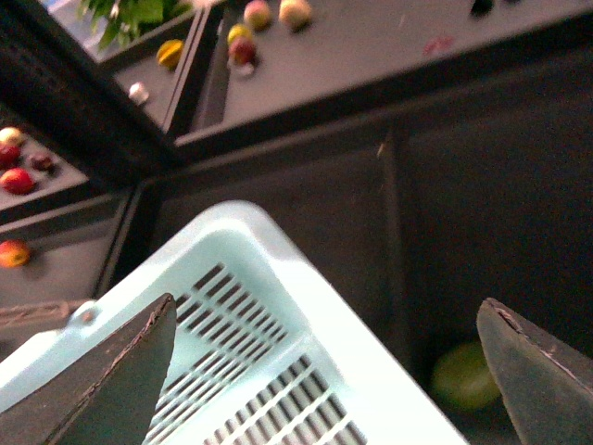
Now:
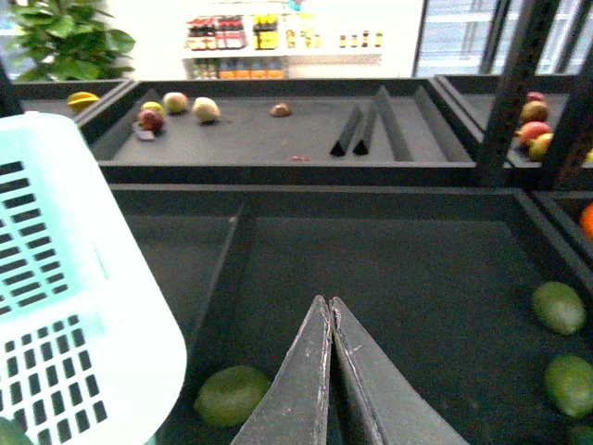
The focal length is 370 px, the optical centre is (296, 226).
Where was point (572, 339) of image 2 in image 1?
out of view
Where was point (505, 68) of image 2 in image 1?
out of view
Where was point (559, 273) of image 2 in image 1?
out of view
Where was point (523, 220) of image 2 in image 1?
out of view
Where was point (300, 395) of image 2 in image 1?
on the gripper
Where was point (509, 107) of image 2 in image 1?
out of view
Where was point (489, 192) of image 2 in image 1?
out of view
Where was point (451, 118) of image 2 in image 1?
out of view
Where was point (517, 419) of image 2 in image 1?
out of view
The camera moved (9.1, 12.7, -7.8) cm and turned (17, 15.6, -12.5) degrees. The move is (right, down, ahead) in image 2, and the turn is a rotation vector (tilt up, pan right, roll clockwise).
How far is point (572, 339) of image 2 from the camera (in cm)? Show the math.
Match in image 1: out of view, so can't triangulate
Estimated depth ≈ 55.7 cm
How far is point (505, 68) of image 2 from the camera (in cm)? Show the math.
Match in image 1: out of view, so can't triangulate
Estimated depth ≈ 67.1 cm
